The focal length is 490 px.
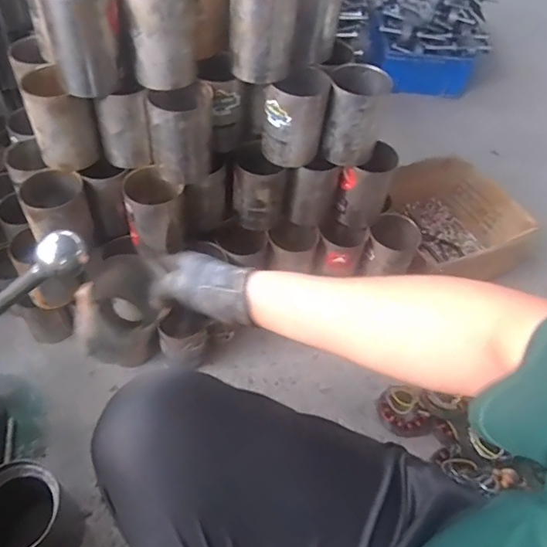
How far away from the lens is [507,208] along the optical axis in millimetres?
1144

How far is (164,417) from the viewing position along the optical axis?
1.394 ft

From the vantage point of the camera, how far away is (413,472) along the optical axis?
0.480 metres

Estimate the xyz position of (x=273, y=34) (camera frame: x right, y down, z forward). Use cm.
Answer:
(0.1, -32.7, 64.4)

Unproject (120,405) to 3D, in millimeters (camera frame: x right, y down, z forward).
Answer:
(-137, 117, 438)

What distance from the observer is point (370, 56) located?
1.695m

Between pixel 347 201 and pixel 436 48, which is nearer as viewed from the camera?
pixel 347 201

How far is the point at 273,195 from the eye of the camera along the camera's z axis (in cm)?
82.1

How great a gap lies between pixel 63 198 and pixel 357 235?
0.516 metres

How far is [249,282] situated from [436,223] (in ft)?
2.884

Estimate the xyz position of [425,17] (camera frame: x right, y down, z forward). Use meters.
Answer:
(0.485, -0.820, 1.533)

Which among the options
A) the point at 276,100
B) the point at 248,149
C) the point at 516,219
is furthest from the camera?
the point at 516,219

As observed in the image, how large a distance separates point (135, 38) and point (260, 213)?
337 millimetres

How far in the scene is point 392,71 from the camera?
5.429 feet

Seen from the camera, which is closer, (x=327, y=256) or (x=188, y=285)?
(x=188, y=285)

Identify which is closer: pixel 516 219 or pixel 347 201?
pixel 347 201

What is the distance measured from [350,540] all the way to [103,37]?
2.022 ft

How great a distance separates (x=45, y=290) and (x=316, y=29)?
2.053ft

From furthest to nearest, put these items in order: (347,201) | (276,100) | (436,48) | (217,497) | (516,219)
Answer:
(436,48), (516,219), (347,201), (276,100), (217,497)

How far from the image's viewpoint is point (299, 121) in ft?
2.347

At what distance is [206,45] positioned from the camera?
27.97 inches

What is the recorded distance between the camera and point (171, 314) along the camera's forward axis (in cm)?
57.1

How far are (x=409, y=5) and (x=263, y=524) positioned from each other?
1.666 m
